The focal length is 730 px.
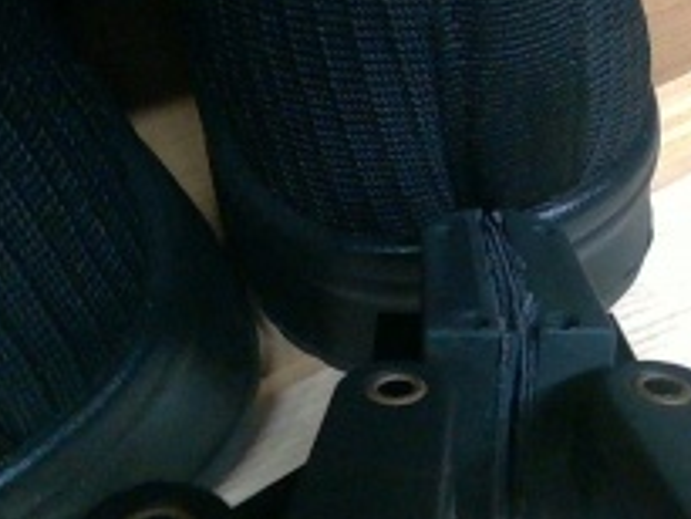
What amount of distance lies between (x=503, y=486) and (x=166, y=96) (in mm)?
142

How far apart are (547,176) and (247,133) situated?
2.07 inches

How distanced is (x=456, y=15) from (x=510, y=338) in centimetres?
5.9

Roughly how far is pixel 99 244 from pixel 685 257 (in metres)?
0.123

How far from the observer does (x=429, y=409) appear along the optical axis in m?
0.068

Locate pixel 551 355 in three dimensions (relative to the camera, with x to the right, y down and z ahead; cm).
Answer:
(2.1, 1.0, 7.4)

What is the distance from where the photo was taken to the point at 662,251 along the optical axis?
15.9 centimetres

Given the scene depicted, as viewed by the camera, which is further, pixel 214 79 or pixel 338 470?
pixel 214 79

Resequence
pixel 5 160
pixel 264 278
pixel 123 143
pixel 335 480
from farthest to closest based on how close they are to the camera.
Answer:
1. pixel 264 278
2. pixel 123 143
3. pixel 5 160
4. pixel 335 480

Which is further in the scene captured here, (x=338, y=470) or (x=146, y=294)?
(x=146, y=294)

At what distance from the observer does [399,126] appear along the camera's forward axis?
119 mm

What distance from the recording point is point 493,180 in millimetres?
121

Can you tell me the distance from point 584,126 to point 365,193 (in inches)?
1.58

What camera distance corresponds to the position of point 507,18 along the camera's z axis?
11.2 centimetres

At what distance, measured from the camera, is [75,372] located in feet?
0.320

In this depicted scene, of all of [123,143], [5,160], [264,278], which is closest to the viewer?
[5,160]

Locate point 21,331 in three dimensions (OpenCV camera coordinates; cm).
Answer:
(-3.8, 0.9, 9.1)

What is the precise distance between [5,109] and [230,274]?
5.6cm

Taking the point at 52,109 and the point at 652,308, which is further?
the point at 652,308

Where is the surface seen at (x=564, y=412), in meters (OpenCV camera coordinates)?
(0.023, 0.016, 0.076)

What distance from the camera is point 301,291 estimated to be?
0.419 feet

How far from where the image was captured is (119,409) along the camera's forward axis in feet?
0.338

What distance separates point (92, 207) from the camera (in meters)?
0.099
